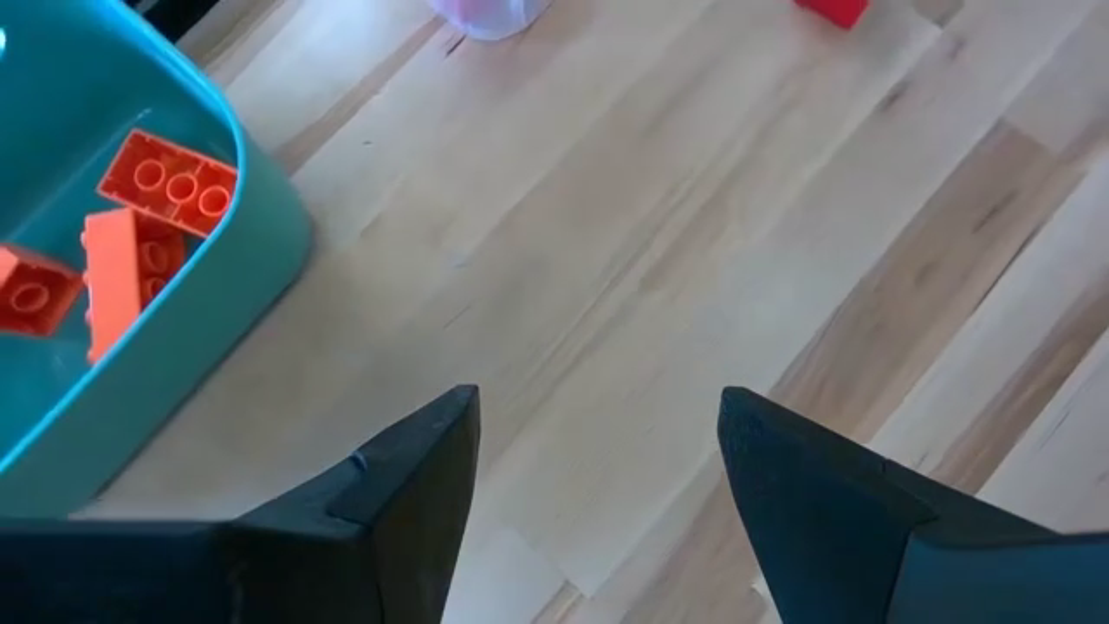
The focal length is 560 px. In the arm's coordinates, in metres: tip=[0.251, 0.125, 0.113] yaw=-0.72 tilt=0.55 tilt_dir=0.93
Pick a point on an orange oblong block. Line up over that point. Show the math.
Orange oblong block: pixel (40, 283)
Where the gripper would land: (599, 422)
Gap right in the picture ≈ -0.242 m
Gap up in the picture ≈ 0.059 m
Picture right, in the arm's axes = (cos(yaw), sin(yaw)) = (cos(-0.72), sin(-0.72)) = (0.752, -0.659)
Picture up, in the arm's axes = (-sin(yaw), cos(yaw)) = (0.659, 0.752)
Move = gap right × picture right + gap up × picture up = -0.242 × (0.752, -0.659) + 0.059 × (0.659, 0.752) = (-0.143, 0.204) m
Goal = tip + move = (0.251, 0.125) + (-0.143, 0.204) = (0.108, 0.329) m
Length of the move = √((-0.143)² + 0.204²) = 0.249 m
Lined up before moving (within 0.02 m)? 0.249 ≥ 0.02, so no
